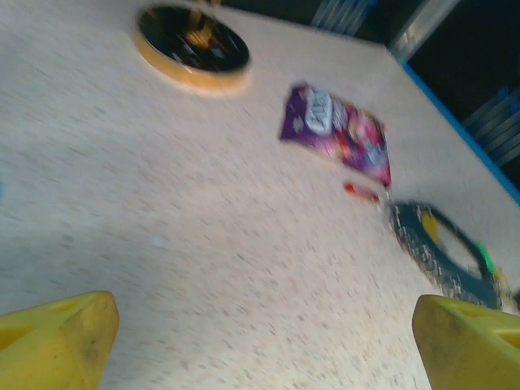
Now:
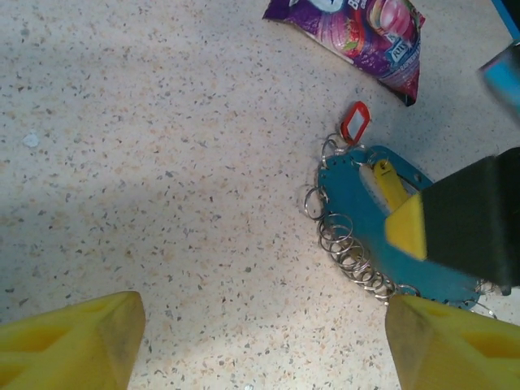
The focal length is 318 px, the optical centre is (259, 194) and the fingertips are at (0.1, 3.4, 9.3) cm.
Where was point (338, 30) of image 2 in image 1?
[330, 145]
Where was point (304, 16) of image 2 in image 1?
[306, 139]
